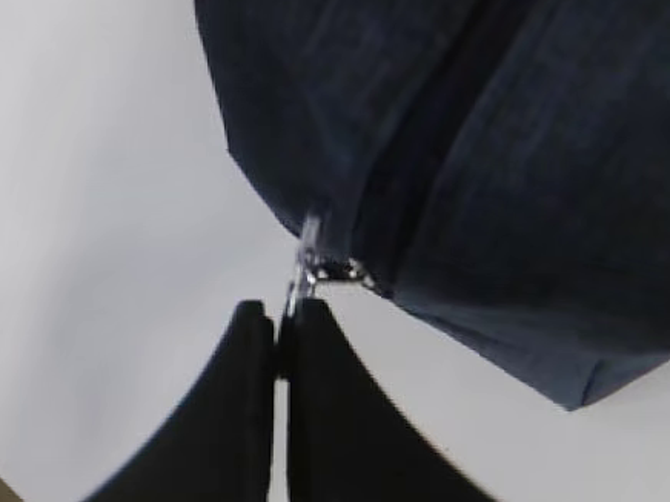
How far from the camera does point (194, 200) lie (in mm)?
332

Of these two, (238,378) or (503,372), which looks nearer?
(238,378)

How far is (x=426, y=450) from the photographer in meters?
0.080

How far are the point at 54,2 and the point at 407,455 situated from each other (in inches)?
14.61

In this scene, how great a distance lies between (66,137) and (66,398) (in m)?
0.125

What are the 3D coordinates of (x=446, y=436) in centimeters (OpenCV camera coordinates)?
(4.0, 6.6, 28.0)

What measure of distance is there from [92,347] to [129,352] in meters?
0.019

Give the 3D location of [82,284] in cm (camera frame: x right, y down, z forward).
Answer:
(-11.5, 1.5, 34.0)

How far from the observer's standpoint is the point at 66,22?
1.232 ft

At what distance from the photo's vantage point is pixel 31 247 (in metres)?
0.352

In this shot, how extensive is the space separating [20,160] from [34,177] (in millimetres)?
14

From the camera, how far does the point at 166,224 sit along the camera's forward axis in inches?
13.13

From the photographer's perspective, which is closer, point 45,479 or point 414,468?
point 414,468

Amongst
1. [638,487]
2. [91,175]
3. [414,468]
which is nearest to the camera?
[414,468]

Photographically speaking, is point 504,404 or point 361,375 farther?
point 504,404

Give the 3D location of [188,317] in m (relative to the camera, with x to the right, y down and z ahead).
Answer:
(-0.063, 0.028, 0.321)

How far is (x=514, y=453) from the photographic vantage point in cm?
27.2

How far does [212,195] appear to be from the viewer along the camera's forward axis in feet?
1.081

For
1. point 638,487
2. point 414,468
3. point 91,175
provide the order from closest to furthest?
point 414,468
point 638,487
point 91,175

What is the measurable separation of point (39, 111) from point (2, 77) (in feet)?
0.113

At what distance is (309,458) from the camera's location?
0.259 ft

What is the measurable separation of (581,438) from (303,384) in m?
0.200

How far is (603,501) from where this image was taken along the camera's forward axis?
0.262 meters
